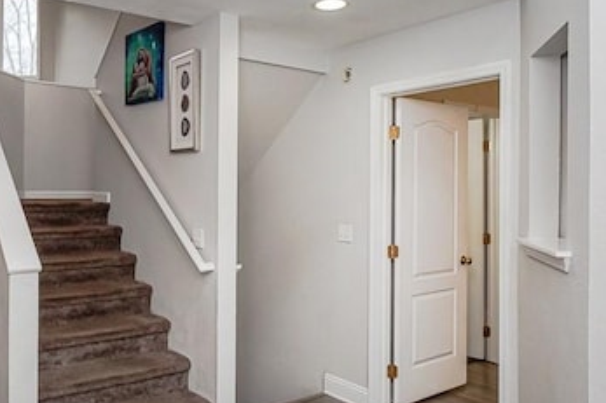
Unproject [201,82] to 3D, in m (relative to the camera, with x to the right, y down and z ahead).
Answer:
(-0.59, -0.68, 3.18)

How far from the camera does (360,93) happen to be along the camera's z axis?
3.70m

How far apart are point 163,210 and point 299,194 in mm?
1150

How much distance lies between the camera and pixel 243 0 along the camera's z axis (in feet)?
9.42

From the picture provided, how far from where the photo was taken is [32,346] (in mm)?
2323

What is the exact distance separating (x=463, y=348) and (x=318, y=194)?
1.51 metres

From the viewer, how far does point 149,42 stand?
364 centimetres

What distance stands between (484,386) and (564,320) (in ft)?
7.29

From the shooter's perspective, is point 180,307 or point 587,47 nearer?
point 587,47

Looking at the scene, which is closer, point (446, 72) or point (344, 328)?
point (446, 72)

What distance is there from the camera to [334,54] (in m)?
3.89

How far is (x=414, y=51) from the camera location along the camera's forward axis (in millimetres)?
3406

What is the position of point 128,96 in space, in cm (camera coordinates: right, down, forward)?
(-125, -75, 390)

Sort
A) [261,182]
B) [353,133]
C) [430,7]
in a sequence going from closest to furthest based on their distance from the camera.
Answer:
[430,7]
[353,133]
[261,182]

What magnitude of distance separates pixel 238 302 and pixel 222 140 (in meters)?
2.06

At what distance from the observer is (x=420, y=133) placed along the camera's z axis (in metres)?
3.75

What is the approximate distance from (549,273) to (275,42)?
6.92 feet

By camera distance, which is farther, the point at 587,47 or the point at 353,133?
the point at 353,133

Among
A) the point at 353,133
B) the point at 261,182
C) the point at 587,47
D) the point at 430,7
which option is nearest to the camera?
the point at 587,47

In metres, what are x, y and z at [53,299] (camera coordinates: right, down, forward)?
(-1.48, 0.58, 3.18)

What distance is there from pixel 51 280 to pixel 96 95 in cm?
171

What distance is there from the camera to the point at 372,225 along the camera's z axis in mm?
3645

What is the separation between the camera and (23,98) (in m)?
4.70
